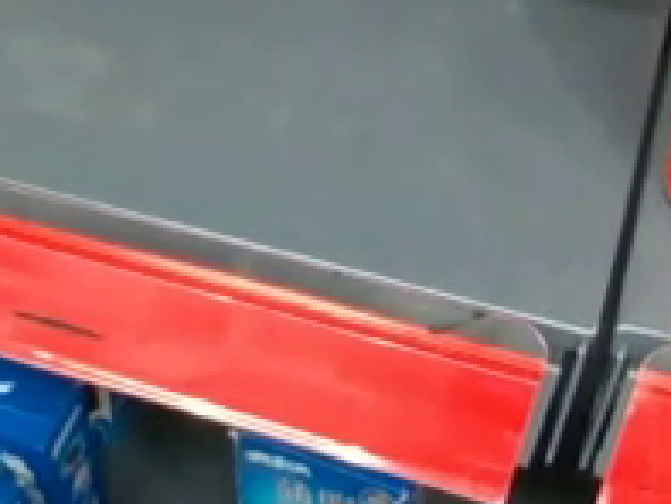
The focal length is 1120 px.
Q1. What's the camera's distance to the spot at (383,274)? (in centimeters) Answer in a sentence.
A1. Relative to the camera, the spot at (383,274) sits at a depth of 29.8 cm.

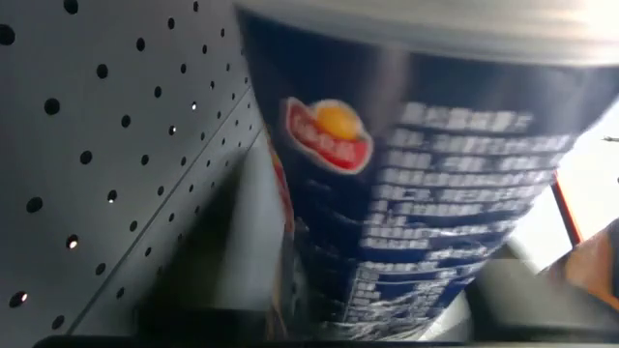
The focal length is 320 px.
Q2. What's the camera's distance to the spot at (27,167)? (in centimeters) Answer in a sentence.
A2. Relative to the camera, the spot at (27,167) sits at a depth of 10.3 cm.

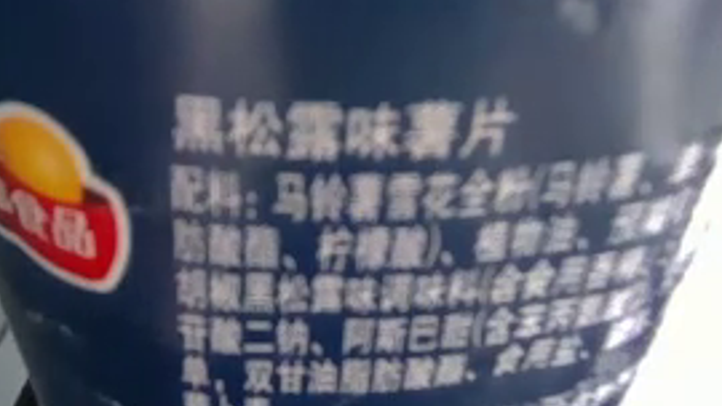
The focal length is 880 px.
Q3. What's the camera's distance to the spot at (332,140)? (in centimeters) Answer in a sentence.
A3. Relative to the camera, the spot at (332,140) sits at a depth of 4.0 cm.

